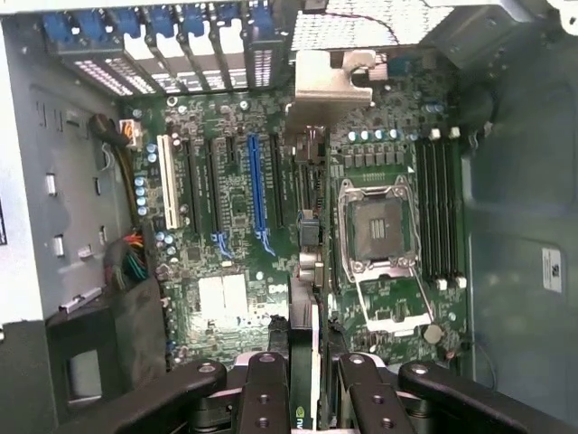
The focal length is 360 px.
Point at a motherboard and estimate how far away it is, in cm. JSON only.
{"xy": [231, 202], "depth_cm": 34.3}
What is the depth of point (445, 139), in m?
0.347
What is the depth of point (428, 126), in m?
0.350
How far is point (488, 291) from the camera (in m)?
0.333
